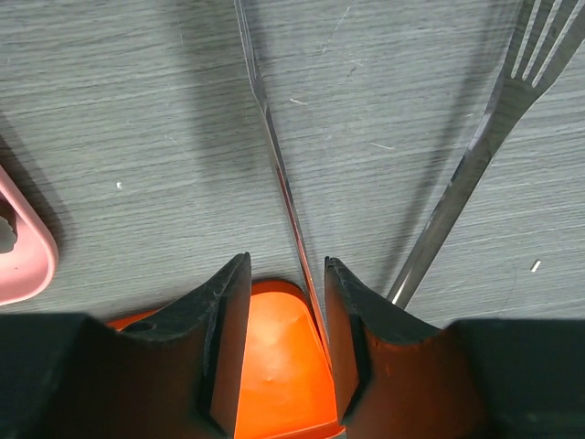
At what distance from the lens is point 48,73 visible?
0.144 m

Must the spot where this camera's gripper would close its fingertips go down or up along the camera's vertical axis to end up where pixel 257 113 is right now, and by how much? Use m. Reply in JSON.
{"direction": "up", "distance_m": 0.065}

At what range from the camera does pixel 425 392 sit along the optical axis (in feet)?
0.149

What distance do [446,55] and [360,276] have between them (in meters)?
0.129

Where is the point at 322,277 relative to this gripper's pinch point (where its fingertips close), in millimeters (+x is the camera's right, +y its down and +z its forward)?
(20, 18, 71)

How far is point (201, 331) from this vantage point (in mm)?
69

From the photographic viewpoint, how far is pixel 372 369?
6.0 cm

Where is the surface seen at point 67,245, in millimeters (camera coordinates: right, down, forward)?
(-121, 14, 190)

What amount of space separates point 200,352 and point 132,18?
0.131 metres

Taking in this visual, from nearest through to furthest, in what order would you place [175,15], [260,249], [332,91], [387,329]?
[387,329]
[175,15]
[332,91]
[260,249]

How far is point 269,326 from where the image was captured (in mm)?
234

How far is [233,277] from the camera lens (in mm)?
111

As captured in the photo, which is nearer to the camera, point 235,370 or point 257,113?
point 235,370

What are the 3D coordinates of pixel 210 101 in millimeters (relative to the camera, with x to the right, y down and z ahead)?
(-36, -51, 157)

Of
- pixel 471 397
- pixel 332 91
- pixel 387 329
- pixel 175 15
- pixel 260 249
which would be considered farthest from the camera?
pixel 260 249

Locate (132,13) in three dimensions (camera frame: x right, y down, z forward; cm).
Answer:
(-6.1, -7.9, 13.5)

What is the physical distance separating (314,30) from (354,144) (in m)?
0.054

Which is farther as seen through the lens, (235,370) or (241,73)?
(241,73)

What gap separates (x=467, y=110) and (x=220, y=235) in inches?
5.50

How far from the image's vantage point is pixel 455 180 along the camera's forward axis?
187mm

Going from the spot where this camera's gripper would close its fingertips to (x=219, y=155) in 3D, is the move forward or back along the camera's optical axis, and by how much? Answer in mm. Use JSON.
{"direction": "forward", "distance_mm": 21}

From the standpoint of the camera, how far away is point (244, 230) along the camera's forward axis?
0.195 m

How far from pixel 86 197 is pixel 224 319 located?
0.422 ft

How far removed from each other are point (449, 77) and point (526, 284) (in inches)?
6.42

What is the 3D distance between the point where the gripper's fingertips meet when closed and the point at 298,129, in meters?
0.063

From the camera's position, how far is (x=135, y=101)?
15.3 centimetres

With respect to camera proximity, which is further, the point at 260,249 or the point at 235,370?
the point at 260,249
